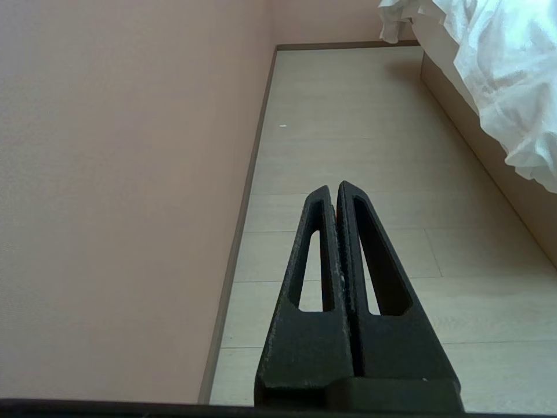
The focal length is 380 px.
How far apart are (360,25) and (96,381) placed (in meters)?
2.864

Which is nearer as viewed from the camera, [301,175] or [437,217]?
[437,217]

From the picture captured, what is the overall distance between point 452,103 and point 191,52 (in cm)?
132.6

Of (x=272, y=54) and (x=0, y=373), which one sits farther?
(x=272, y=54)

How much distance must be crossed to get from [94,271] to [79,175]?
0.335 ft

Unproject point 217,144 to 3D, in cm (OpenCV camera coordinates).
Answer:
(-15.4, -16.2, 96.4)

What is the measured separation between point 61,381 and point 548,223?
1.143m

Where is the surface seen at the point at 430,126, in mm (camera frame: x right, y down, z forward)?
(698, -375, 1690)

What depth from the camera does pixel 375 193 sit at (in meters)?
1.318

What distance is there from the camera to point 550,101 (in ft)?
1.920

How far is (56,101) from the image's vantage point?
35.9 cm

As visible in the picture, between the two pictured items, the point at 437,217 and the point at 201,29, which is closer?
the point at 201,29

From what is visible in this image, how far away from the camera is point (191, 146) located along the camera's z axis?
0.761 meters

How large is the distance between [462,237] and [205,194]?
30.28 inches

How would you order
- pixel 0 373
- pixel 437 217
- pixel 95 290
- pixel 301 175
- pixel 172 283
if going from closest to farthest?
pixel 0 373 < pixel 95 290 < pixel 172 283 < pixel 437 217 < pixel 301 175

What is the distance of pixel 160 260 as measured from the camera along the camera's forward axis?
587 millimetres

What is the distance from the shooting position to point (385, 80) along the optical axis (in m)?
2.200

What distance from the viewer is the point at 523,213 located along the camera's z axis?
3.673 feet

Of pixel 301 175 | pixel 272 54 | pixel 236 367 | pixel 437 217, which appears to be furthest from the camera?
pixel 272 54

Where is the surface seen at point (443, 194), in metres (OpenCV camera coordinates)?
(0.574, -0.050, 1.279)

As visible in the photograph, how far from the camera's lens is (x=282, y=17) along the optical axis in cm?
269.2

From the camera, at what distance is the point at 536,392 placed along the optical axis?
72.7 centimetres

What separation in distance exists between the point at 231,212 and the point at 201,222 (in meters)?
0.278
